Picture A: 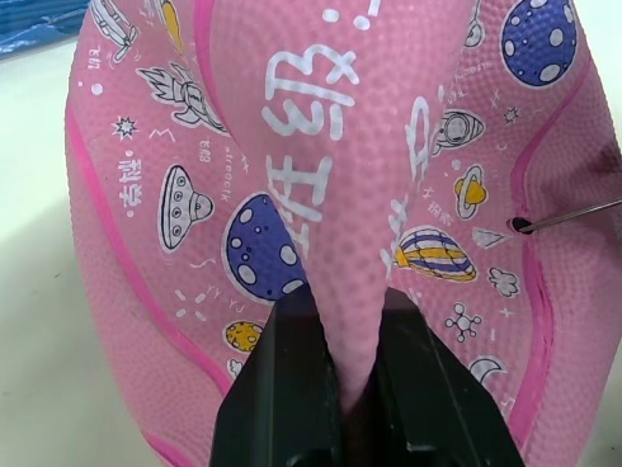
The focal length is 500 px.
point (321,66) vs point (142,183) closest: point (321,66)
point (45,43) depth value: 43.0cm
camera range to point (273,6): 6.9cm
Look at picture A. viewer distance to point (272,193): 7.0cm
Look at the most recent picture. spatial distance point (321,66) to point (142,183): 7.3cm
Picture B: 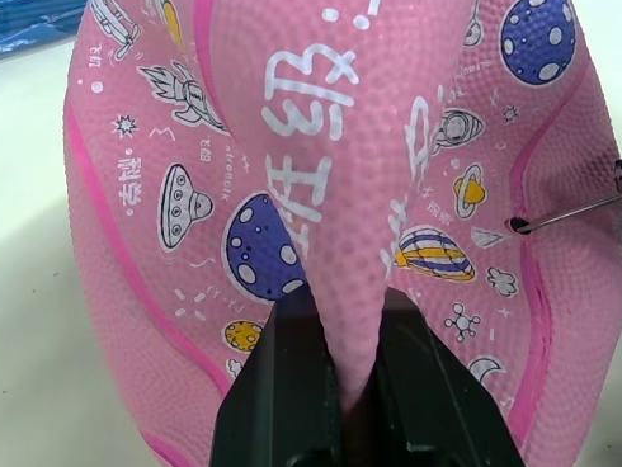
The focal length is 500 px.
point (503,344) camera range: 11.0cm
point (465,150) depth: 14.4cm
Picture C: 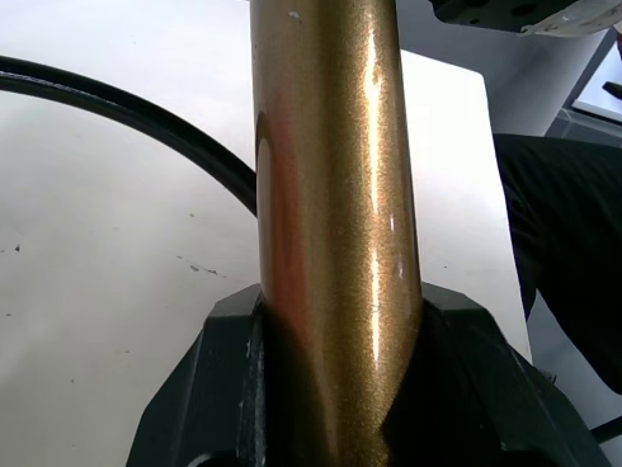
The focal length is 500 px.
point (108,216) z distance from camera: 23.8cm
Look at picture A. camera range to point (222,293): 11.3cm
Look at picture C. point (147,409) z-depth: 6.1cm
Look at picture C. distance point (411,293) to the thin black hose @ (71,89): 10.4cm
